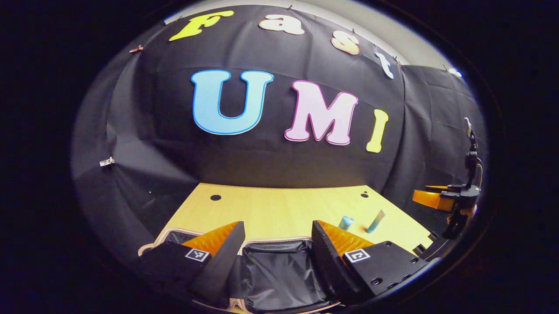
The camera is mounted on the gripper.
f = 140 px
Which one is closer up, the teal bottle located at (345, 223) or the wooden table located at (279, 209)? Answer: The teal bottle
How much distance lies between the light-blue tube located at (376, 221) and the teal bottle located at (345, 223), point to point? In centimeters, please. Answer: About 17.4 centimeters
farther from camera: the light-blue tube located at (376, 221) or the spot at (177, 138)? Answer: The spot at (177, 138)
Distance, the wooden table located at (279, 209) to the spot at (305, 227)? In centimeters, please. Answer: About 15.6 centimeters
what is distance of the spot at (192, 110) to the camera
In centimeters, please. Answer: About 45.6 centimeters
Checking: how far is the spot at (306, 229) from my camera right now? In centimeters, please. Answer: About 47.8 centimeters
